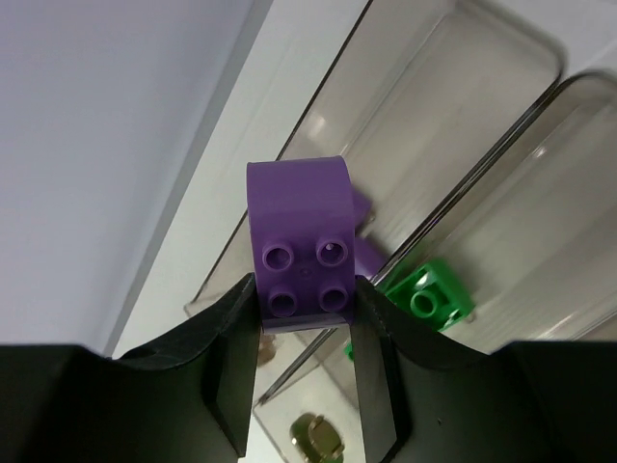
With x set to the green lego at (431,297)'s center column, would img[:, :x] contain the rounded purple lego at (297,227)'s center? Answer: Yes.
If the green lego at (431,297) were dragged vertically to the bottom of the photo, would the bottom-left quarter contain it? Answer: No.
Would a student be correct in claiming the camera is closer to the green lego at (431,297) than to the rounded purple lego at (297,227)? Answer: No.
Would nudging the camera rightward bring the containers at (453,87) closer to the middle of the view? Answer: Yes.
